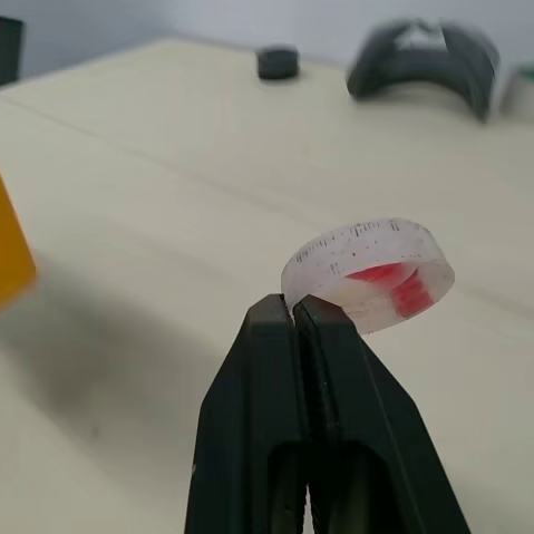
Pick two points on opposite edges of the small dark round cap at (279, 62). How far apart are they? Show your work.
Actual size ≈ 6.1 cm
Edges: (258, 62), (298, 62)
Size in pixels = 298 − 258 = 40 px
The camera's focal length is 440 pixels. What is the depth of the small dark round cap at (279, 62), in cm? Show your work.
Distance = focal length × actual size ÷ size in pixels = 440 × 6.1 ÷ 40 = 67.1 cm
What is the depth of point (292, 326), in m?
0.077
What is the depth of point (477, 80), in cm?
47.5
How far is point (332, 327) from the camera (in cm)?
7.4
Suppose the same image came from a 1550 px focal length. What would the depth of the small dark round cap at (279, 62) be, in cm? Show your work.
Distance = focal length × actual size ÷ size in pixels = 1550 × 6.1 ÷ 40 = 236.4 cm
